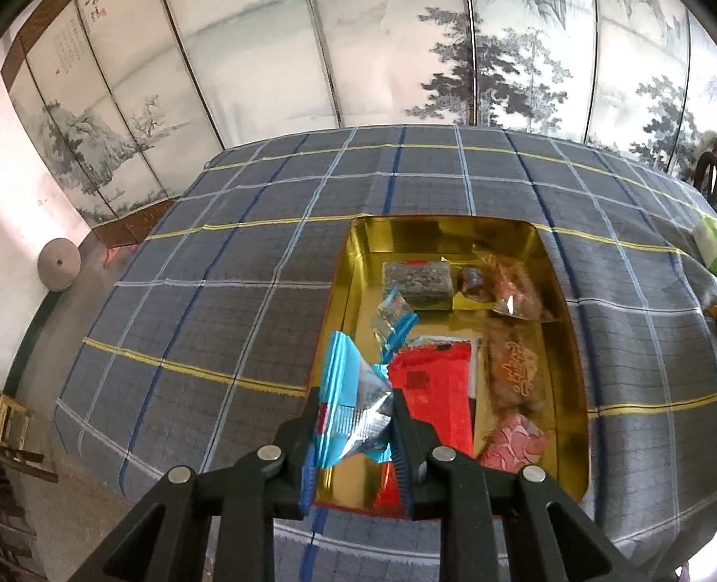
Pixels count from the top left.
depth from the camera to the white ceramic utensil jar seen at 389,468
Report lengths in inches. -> Not in view.
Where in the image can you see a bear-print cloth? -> Not in frame.
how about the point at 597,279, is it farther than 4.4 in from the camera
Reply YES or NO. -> YES.
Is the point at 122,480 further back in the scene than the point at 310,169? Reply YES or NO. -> NO.
